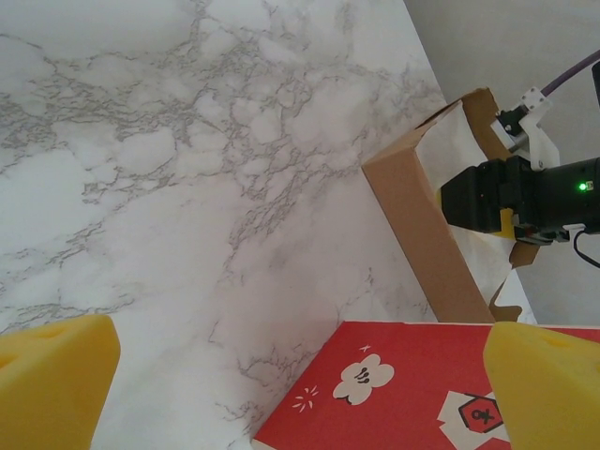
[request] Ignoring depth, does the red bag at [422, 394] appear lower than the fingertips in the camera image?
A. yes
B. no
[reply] A
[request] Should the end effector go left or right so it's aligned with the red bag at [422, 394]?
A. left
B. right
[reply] B
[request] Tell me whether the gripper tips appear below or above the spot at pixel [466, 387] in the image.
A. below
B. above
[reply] B
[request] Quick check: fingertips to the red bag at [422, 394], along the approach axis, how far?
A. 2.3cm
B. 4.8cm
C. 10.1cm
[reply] B
